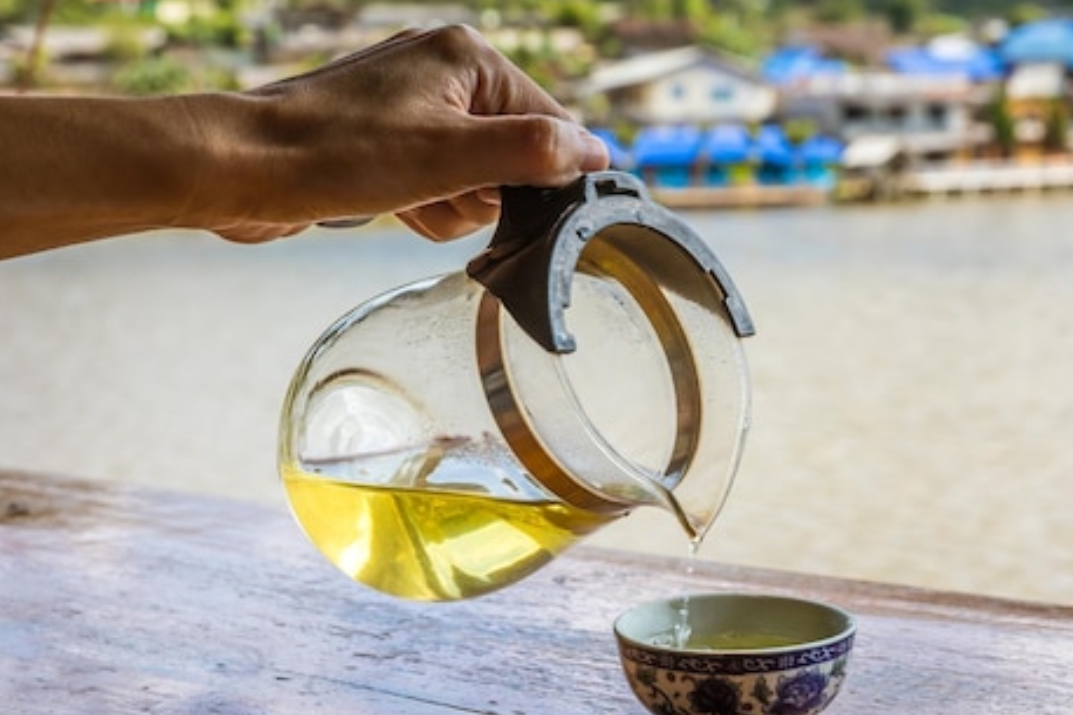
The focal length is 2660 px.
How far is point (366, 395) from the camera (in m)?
0.880
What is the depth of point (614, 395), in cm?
87.1
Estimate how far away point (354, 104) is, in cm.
82.8
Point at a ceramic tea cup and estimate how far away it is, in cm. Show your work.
Position in the image: (734, 666)
Edge pixels: (622, 664), (844, 666)
Size in pixels = √((844 − 622)² + (666 − 664)²) = 222 px
True size ≈ 6.9 cm
Distance from the camera = focal length × true size ÷ size in pixels = 2660 × 6.9 ÷ 222 = 82.7 cm
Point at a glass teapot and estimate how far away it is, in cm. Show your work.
Position in the image: (523, 397)
Edge pixels: (298, 519), (729, 280)
Size in pixels = √((729 − 298)² + (519 − 280)²) = 493 px
True size ≈ 15.8 cm
Distance from the camera = focal length × true size ÷ size in pixels = 2660 × 15.8 ÷ 493 = 85.2 cm
